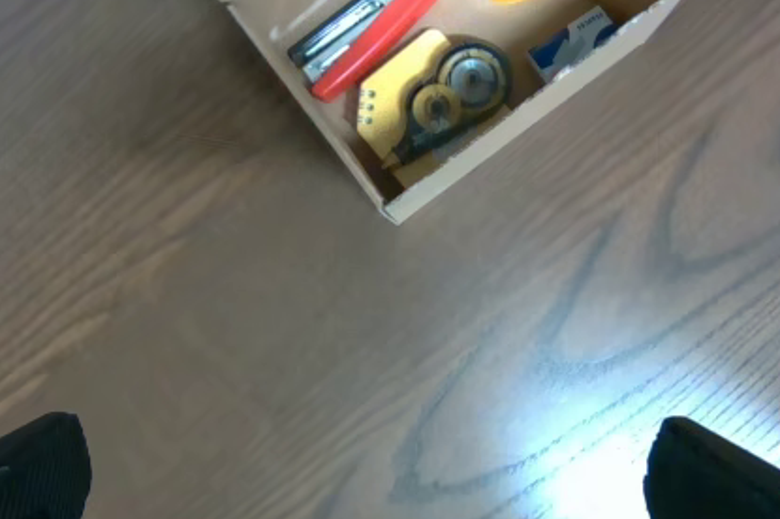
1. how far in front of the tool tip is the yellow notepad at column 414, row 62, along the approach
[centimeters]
31.8
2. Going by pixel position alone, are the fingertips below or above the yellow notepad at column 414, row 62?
below
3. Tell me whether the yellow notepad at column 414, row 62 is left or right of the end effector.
right
